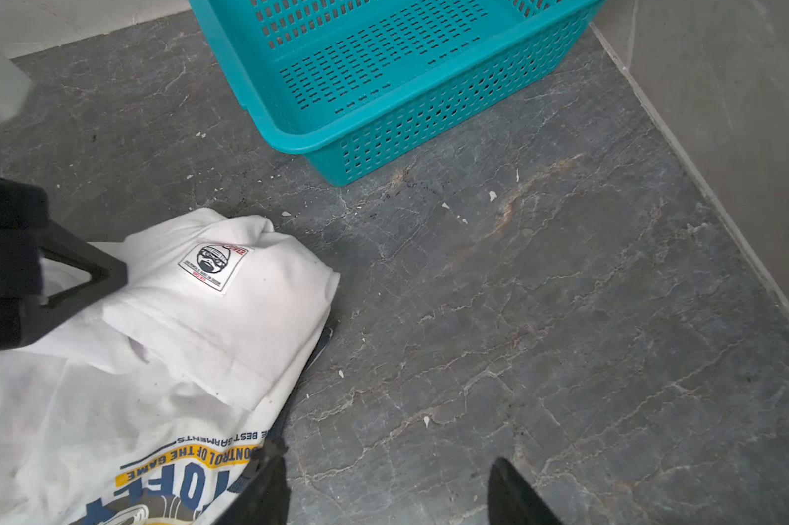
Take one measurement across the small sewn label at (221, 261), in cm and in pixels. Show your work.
Actual size ≈ 3.3 cm
Edges: (196, 245), (235, 271)
Size in the image = √((235 - 196)² + (271 - 245)²) = 47 px
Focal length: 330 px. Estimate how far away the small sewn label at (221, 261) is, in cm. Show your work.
Depth = focal length · actual size / size in the image = 330 · 3.3 / 47 = 23.2 cm
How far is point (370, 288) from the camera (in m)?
0.31
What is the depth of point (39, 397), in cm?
23.5
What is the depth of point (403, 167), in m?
0.34
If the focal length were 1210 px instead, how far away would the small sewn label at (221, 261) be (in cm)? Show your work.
Depth = focal length · actual size / size in the image = 1210 · 3.3 / 47 = 85.0 cm
